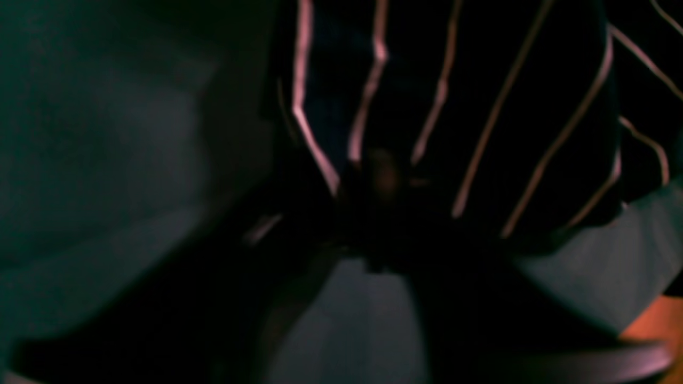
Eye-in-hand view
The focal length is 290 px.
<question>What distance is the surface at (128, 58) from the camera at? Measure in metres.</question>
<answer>approximately 0.070m</answer>
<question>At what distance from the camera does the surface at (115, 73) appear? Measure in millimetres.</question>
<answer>approximately 69mm</answer>
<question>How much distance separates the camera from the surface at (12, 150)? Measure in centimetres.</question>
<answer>approximately 6.1cm</answer>
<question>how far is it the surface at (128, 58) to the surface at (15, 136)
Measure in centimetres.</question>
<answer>approximately 2.9cm</answer>
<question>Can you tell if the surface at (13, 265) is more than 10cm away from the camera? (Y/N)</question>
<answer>N</answer>
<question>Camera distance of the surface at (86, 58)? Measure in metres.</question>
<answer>approximately 0.066m</answer>
